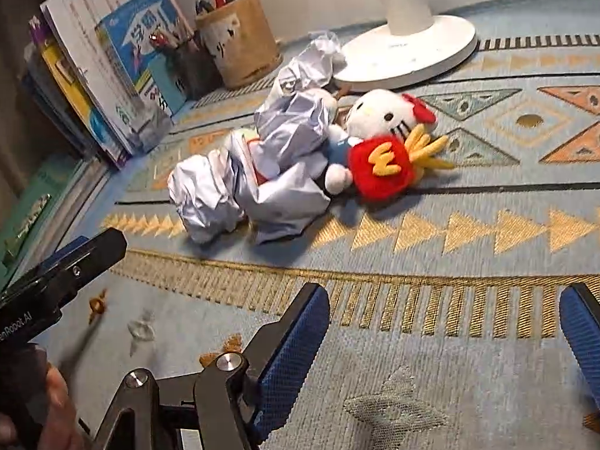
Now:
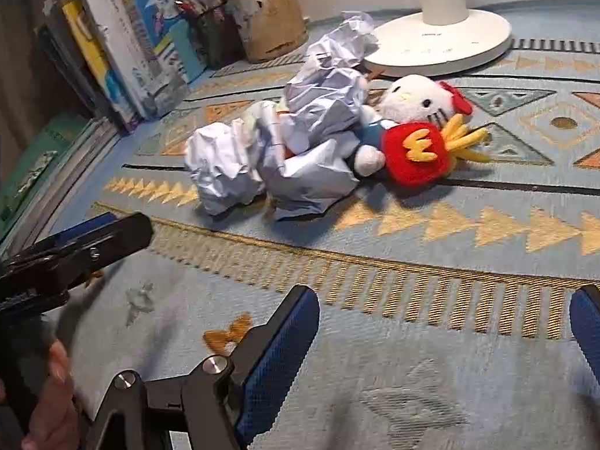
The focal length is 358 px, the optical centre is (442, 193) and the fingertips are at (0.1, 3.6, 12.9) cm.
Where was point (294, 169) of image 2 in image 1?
[266, 194]
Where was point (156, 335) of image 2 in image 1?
[156, 362]
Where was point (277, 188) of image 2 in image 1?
[255, 214]
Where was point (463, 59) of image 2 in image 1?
[429, 66]
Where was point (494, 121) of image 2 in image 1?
[460, 126]
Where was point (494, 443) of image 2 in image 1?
[472, 443]
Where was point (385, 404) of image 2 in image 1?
[366, 411]
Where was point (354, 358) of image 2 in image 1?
[336, 369]
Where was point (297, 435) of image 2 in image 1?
[289, 445]
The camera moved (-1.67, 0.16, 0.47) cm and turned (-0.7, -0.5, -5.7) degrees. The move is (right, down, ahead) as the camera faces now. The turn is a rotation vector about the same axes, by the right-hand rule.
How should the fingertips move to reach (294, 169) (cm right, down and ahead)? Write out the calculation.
In image 1: (266, 194)
Lens distortion: too large to triangulate
Depth ≈ 17.2 cm
Right of the camera ≈ -7.5 cm
Down from the camera ≈ -1.2 cm
From the fingertips = (right, down, depth) − fingertips = (-7.5, -1.2, 17.2) − (0.1, 3.6, 12.9) = (-7.6, -4.8, 4.3) cm
Between the fingers? no
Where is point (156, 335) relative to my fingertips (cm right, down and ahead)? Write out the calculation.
In image 1: (156, 362)
Lens distortion: too large to triangulate
Depth ≈ 15.3 cm
Right of the camera ≈ -17.5 cm
Down from the camera ≈ 8.7 cm
From the fingertips = (right, down, depth) − fingertips = (-17.5, 8.7, 15.3) − (0.1, 3.6, 12.9) = (-17.6, 5.1, 2.4) cm
Between the fingers? no
